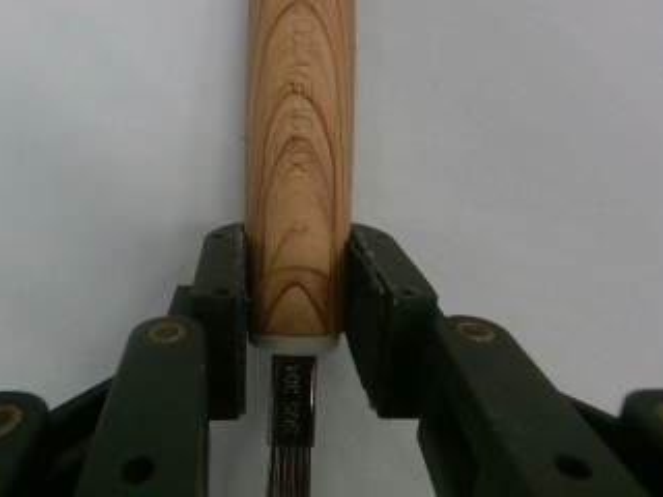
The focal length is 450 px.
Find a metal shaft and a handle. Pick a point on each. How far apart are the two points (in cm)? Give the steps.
Metal shaft: pixel (293, 413), depth ≈ 8.5 cm
Handle: pixel (299, 156), depth ≈ 8.5 cm
Difference across the image ≈ 4.9 cm
Depth difference = 8.5 - 8.5 = 0.0 cm
Total distance = sqrt(difference across the image^2 + depth difference^2) = sqrt(4.9^2 + 0.0^2) = 4.9 cm
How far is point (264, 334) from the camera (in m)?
0.086
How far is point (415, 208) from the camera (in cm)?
11.1
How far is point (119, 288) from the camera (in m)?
0.106
